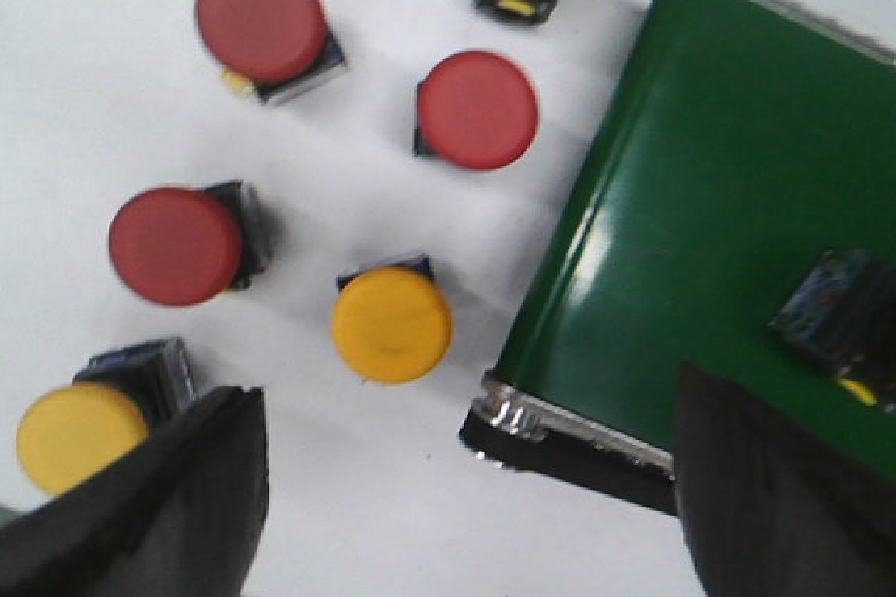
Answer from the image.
Prompt: Does the red button at pixel <476, 103> measure less than 0.02 meters from side to side? Write 1 for yes and 0 for no.
Response: 0

Prompt: I'm curious how wide the yellow button at pixel <394, 325> is. Answer in meters. Tell me briefly.
Response: Somewhere near 0.037 meters.

Prompt: what depth is the yellow button at pixel <394, 325> at
Answer in meters. Tell me briefly.
Response: Close to 0.241 meters.

